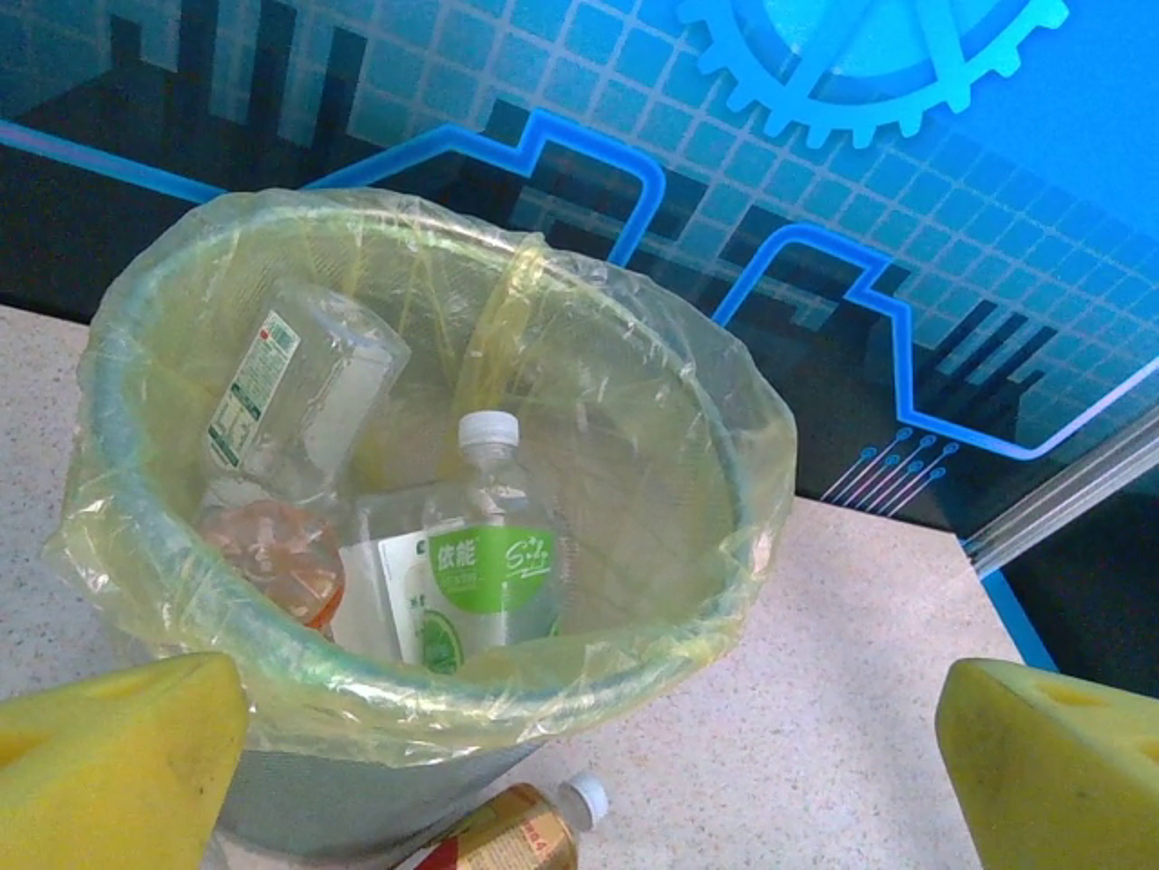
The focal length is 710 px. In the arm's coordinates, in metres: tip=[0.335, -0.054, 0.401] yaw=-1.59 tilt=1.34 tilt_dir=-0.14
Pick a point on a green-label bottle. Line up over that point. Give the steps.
Green-label bottle: pixel (480, 571)
Spot straight below the gripper: below the image
Error right in the image ~ 0.033 m
Error up in the image ~ 0.154 m
Image right, in the arm's axes = (cos(yaw), sin(yaw)) = (cos(-1.59), sin(-1.59)) = (-0.019, -1.000)
Image up, in the arm's axes = (-sin(yaw), cos(yaw)) = (1.000, -0.019)
Move = error right * image right + error up * image up = 0.033 * (-0.019, -1.000) + 0.154 * (1.000, -0.019) = (0.153, -0.036) m
Goal = tip + move = (0.335, -0.054) + (0.153, -0.036) = (0.488, -0.090) m
Length of the move = sqrt(0.153**2 + (-0.036)**2) = 0.157 m
Lined up before the move (within 0.02 m)? 0.157 >= 0.02, so no
